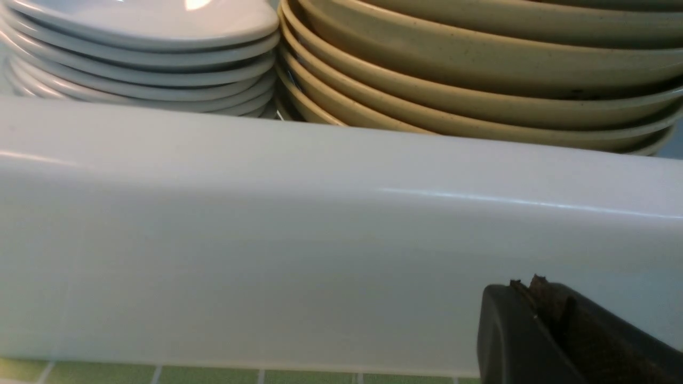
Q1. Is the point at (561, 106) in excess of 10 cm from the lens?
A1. yes

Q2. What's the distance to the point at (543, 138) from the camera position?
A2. 20.8 cm

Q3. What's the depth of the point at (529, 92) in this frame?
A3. 19.8 cm

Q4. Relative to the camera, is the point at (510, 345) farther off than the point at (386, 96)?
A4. no

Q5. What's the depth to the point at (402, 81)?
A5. 20.2 cm

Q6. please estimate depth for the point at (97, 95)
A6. 21.5 cm

